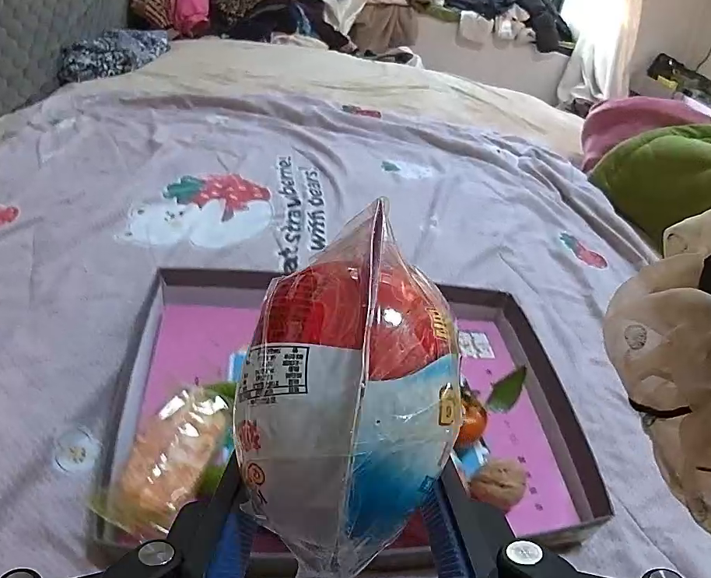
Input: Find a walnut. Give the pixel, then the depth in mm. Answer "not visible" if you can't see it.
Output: (498, 481), 259 millimeters
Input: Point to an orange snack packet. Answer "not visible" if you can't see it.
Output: (167, 466)
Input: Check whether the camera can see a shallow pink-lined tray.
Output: Yep
